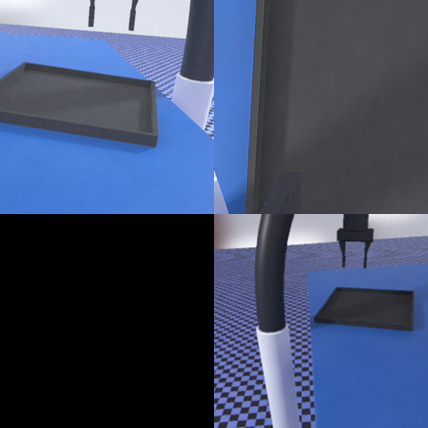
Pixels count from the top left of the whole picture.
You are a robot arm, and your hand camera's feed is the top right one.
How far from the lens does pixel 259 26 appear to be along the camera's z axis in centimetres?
22.7

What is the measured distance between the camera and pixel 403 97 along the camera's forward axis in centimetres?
23.9

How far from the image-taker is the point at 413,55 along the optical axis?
0.230 metres

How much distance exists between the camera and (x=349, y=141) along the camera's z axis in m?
0.254

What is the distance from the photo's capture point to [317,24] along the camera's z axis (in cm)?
23.5

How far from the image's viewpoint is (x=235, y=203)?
0.935ft

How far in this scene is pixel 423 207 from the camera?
0.847ft

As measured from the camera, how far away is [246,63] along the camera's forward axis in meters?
0.254

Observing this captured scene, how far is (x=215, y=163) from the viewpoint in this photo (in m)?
0.279
